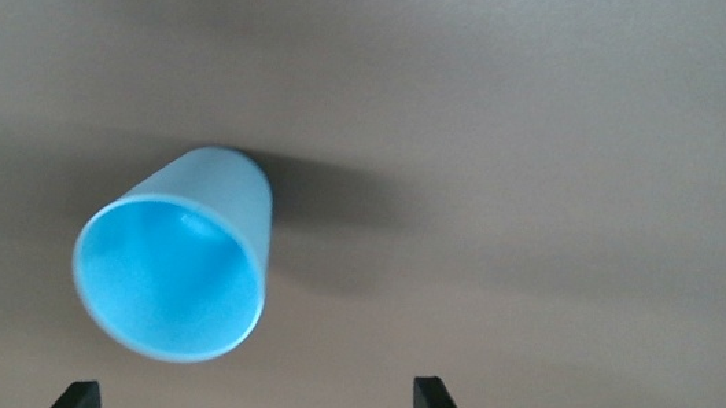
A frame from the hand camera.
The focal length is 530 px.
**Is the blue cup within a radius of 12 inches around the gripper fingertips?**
Yes.

